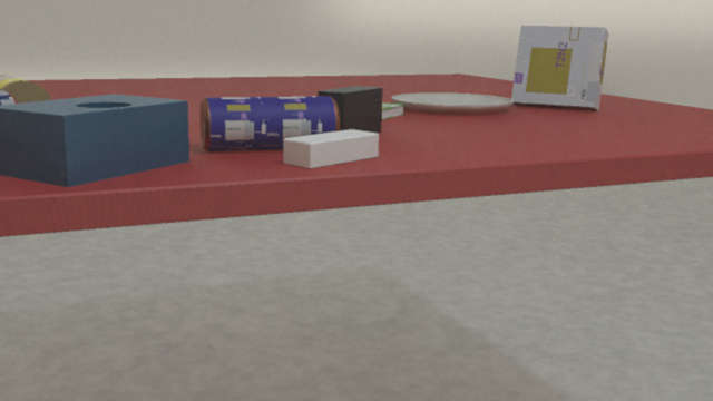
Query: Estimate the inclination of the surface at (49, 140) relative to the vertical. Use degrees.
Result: 0
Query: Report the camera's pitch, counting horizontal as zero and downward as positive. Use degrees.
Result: 13
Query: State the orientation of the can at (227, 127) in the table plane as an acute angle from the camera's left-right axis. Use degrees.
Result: 17
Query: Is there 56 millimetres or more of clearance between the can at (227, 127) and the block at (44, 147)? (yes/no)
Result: no
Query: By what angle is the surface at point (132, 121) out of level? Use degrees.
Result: 90
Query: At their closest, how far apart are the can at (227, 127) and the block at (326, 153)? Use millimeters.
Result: 15
